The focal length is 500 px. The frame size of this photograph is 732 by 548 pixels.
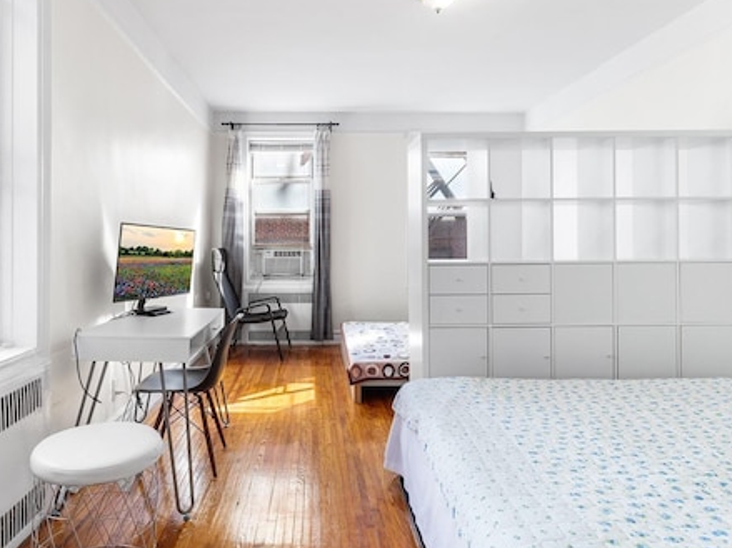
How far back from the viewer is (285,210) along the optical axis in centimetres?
596

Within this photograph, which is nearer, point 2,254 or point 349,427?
point 2,254

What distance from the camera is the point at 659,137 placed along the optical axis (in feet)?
10.2

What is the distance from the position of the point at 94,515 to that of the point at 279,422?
1.39m

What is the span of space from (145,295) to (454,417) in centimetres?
196

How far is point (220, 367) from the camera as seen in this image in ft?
8.45

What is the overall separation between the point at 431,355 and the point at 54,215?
2.10m

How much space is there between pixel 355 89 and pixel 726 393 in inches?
149

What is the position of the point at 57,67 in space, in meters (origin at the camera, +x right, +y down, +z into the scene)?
(-1.45, -0.97, 2.14)

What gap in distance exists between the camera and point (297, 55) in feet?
12.9

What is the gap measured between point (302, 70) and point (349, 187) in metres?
1.87

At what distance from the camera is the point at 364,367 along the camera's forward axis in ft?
12.5

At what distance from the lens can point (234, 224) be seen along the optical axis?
5601 millimetres

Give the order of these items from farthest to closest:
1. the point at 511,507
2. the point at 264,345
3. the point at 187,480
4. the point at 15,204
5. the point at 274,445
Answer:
the point at 264,345 → the point at 274,445 → the point at 187,480 → the point at 15,204 → the point at 511,507

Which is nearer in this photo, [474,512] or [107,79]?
[474,512]

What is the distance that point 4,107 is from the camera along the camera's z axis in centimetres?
196

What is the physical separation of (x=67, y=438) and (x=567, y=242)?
2.81m

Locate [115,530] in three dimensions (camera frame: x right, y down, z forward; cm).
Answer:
(-108, 111, 208)

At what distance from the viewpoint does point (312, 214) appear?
588 cm

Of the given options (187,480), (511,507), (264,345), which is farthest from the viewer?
(264,345)

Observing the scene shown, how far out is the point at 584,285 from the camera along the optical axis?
307 cm

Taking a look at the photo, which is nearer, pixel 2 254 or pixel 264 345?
pixel 2 254

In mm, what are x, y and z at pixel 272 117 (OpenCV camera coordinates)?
(-1119, -1857, 5721)
